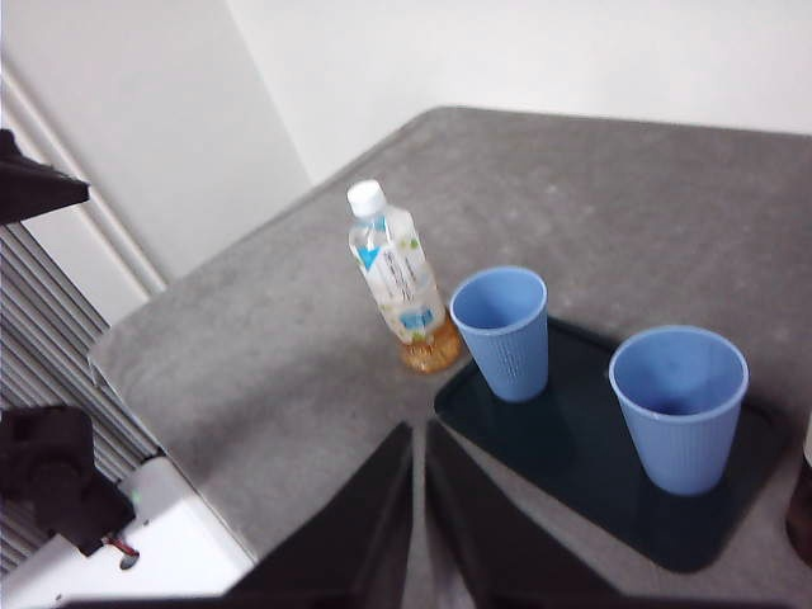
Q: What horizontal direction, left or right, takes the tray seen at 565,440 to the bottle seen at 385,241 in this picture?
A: left
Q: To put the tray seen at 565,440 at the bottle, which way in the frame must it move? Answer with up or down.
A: up
